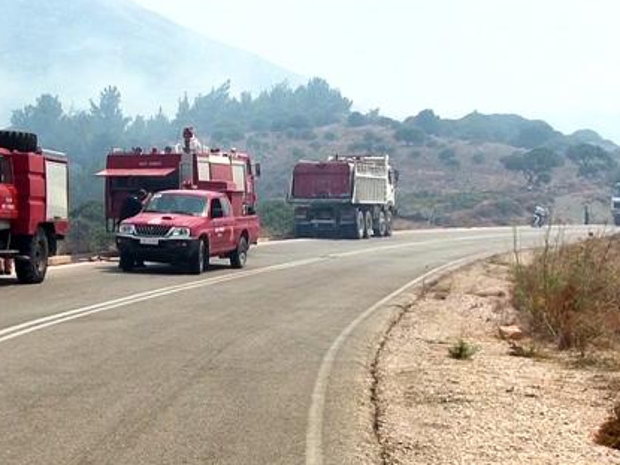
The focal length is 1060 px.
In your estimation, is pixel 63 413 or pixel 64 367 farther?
pixel 64 367

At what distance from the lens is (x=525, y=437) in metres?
8.37

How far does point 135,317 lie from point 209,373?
4.70m

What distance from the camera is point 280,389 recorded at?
9723 mm

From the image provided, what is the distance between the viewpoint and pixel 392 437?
8.05 metres

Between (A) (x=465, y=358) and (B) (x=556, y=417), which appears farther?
(A) (x=465, y=358)

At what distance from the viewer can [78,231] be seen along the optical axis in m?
52.7

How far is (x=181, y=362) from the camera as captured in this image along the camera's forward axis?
10.9 metres

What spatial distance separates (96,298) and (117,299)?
0.41m

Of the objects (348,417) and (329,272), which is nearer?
(348,417)

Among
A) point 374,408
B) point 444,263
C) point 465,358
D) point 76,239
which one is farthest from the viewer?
point 76,239

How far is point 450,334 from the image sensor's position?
15527 millimetres

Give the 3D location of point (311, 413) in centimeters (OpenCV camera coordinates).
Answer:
(1, 147, 870)

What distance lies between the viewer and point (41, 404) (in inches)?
327

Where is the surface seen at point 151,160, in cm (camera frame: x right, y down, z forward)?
(-446, -202, 2968)

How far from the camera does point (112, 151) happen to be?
97.4 feet

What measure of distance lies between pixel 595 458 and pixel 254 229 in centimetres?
2091

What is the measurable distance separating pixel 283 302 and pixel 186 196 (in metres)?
7.15

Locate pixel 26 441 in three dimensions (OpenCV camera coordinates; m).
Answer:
(-1.90, 1.41, 7.03)

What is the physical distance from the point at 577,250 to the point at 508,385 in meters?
7.62

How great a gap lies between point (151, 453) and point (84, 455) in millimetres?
439

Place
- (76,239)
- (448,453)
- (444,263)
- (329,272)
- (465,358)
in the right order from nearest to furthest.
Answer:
(448,453), (465,358), (329,272), (444,263), (76,239)

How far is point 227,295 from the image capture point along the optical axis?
62.4 ft
